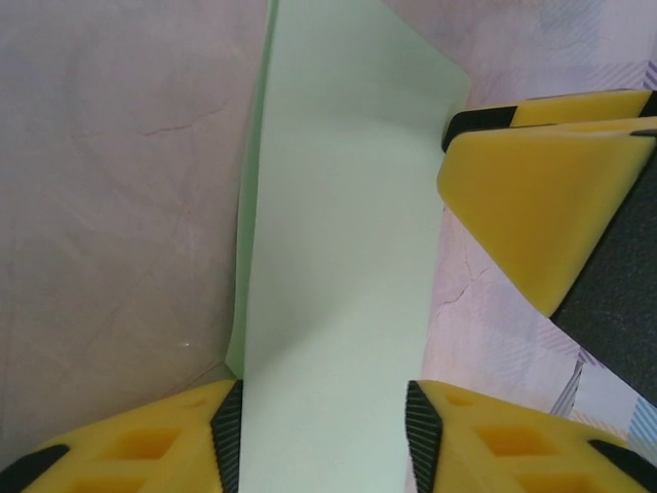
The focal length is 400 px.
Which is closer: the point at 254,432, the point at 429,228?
the point at 254,432
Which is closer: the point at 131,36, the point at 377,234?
the point at 131,36
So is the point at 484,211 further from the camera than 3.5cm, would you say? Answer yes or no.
yes
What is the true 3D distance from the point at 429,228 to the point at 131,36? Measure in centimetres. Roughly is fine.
approximately 12cm
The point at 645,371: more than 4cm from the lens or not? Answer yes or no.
yes
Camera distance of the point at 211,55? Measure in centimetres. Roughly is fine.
approximately 8cm
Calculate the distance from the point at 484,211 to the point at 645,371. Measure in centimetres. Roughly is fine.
approximately 4cm
